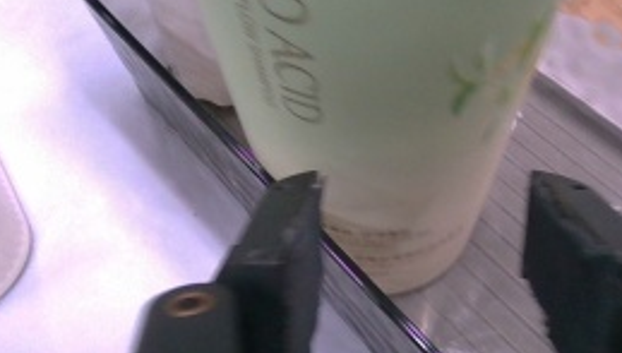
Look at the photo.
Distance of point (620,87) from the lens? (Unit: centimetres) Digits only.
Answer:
20.9
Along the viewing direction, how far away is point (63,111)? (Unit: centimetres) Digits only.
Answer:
26.3
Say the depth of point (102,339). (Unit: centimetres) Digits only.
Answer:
20.5
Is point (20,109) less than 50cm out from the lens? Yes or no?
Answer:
yes
